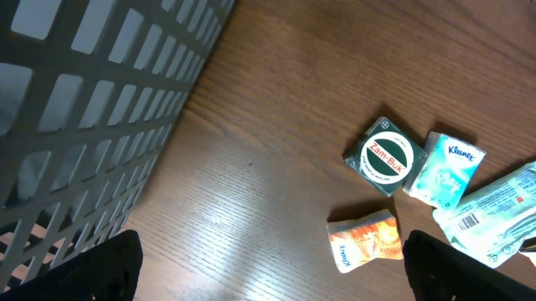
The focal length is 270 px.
Relative to the gripper, is the packet at (488, 226) on the left?
A) Yes
B) No
B
How far ahead along the tool axis is the packet at (488, 226) from the TCP?
A) 8.5 cm
B) 4.8 cm
C) 2.7 cm
D) 15.1 cm
D
